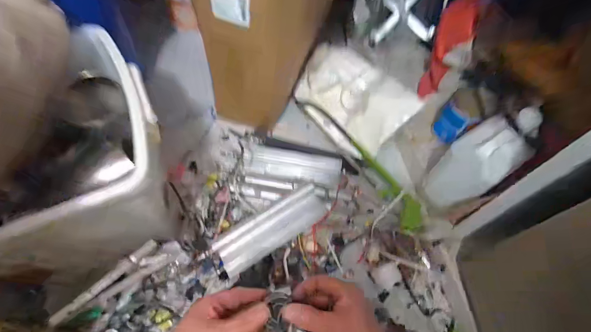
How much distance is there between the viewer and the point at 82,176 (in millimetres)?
584

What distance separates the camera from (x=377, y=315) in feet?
2.269

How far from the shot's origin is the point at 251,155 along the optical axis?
0.842 metres

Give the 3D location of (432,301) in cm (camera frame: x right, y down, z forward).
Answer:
(29.8, 29.7, 68.9)

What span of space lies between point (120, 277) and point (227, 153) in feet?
1.222

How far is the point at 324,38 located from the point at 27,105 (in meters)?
0.875

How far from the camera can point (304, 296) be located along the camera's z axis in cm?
37.7

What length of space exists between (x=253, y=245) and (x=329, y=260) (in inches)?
6.87

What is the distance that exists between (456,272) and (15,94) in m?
0.841

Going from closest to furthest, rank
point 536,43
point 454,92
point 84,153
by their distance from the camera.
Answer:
point 84,153 < point 536,43 < point 454,92

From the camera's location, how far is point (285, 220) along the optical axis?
2.367 ft

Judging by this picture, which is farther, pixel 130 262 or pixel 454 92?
pixel 454 92

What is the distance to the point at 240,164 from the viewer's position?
2.528ft

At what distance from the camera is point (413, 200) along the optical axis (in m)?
0.768

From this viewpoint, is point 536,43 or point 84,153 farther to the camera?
point 536,43

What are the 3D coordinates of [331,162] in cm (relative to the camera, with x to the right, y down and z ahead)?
(9.5, -0.9, 84.5)

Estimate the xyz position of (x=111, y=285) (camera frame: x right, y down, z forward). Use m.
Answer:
(-0.364, 0.237, 0.626)

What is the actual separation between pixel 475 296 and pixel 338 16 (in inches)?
35.92

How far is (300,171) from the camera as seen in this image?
84.0cm

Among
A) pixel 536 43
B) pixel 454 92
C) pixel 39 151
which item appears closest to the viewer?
pixel 39 151

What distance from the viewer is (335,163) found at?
33.09 inches

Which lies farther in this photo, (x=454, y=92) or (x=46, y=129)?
(x=454, y=92)

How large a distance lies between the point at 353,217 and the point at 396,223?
0.324ft
